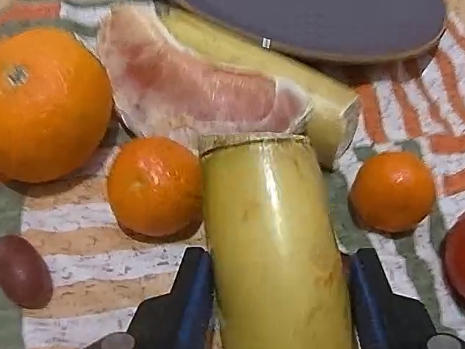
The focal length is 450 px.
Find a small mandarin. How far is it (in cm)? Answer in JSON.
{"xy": [154, 185], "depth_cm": 14.9}
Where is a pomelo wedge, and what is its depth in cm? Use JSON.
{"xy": [204, 87], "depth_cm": 17.4}
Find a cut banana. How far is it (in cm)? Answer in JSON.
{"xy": [283, 318], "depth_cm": 10.1}
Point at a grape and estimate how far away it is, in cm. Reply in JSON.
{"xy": [19, 271], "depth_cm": 12.8}
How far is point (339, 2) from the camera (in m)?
0.264
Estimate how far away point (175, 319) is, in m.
0.086
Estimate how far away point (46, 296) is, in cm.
13.4
